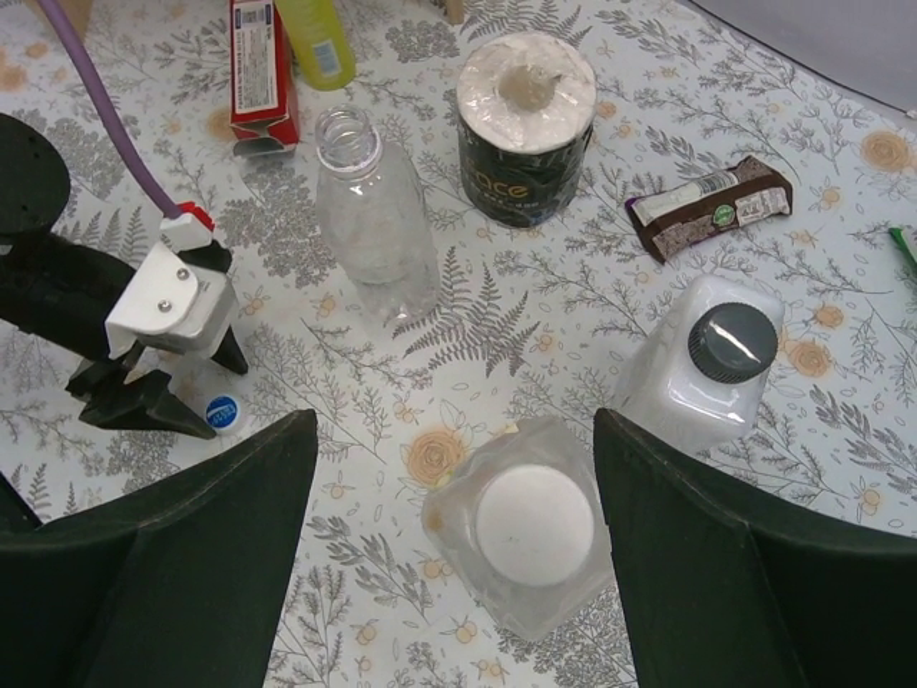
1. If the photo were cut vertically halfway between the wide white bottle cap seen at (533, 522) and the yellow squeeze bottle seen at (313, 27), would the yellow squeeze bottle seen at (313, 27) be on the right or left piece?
left
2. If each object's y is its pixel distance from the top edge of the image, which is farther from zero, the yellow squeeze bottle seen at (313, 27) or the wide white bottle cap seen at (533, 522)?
the wide white bottle cap
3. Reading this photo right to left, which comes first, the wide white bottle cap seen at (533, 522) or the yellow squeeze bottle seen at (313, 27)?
the wide white bottle cap
